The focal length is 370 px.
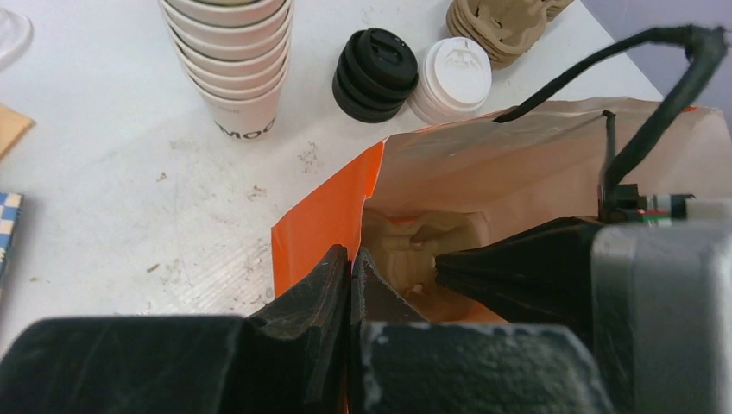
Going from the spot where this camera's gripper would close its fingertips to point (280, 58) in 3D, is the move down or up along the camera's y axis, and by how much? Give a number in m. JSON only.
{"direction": "up", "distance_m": 0.133}

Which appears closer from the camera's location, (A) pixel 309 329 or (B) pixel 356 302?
(A) pixel 309 329

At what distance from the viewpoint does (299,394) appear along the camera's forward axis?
57 mm

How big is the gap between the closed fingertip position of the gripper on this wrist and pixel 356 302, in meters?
0.061

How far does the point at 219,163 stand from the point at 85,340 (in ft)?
1.281

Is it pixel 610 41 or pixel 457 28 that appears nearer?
pixel 457 28

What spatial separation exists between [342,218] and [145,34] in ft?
1.303

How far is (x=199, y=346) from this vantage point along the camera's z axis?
32 millimetres

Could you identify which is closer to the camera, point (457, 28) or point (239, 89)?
point (239, 89)

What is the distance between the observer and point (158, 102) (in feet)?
1.298

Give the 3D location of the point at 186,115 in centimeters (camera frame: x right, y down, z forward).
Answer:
(-19.1, -10.4, 40.0)

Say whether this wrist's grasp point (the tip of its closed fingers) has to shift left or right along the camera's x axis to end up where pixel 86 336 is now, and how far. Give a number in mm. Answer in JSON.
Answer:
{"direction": "left", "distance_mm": 20}

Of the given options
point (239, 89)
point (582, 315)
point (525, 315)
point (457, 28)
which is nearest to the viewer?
point (582, 315)

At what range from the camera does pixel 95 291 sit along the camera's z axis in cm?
34.2

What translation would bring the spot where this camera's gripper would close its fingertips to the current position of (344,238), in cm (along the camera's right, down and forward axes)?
(-0.3, -0.6, 0.3)

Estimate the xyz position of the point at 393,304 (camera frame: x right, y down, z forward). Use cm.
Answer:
(0.7, 2.2, 8.6)

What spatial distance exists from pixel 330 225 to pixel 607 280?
116mm

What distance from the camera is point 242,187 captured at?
39.6 cm

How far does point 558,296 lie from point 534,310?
1.2 cm

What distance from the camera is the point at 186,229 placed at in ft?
1.223

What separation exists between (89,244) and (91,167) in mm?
77

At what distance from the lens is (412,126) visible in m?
0.461

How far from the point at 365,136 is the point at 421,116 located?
77 mm

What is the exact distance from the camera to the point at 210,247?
1.228ft

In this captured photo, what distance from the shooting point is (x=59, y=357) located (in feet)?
0.104

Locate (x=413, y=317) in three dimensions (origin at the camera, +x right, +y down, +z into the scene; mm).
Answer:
(10, 23, 79)

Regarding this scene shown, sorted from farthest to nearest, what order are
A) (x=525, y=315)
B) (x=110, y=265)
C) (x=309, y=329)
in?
(x=110, y=265) > (x=525, y=315) > (x=309, y=329)
